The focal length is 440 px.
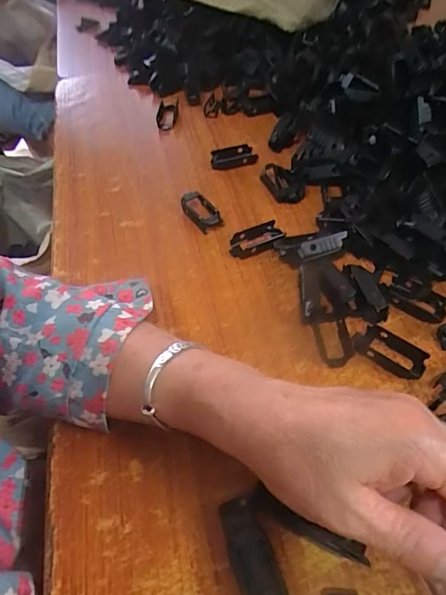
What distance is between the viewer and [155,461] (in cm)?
27.3

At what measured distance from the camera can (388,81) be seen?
43.9 cm

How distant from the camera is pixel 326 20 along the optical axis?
2.152 ft

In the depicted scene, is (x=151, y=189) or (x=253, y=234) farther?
(x=151, y=189)

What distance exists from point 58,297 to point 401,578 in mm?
250

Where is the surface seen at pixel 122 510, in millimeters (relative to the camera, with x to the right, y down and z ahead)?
(-59, 124, 256)

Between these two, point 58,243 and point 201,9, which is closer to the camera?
point 58,243

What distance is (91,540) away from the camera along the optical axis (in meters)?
0.25

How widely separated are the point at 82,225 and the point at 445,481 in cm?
35.7

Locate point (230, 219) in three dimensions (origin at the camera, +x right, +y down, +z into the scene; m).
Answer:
(0.007, -0.073, 0.417)

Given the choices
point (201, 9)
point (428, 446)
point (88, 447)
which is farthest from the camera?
point (201, 9)

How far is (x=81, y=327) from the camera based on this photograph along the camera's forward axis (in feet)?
0.86

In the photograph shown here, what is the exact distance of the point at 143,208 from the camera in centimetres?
42.6

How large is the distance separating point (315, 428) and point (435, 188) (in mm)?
264

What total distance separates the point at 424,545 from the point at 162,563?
134mm

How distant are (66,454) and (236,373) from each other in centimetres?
12.9

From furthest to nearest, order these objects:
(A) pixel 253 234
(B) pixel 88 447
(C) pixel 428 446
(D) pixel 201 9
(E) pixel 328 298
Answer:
(D) pixel 201 9
(A) pixel 253 234
(E) pixel 328 298
(B) pixel 88 447
(C) pixel 428 446

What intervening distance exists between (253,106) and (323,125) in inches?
4.68

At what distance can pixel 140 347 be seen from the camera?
0.826 ft

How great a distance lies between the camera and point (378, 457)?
0.19m

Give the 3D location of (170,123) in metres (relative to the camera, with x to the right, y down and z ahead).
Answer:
(-0.064, -0.210, 0.532)

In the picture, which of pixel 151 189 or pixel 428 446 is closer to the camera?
pixel 428 446

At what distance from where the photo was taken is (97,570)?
237 mm
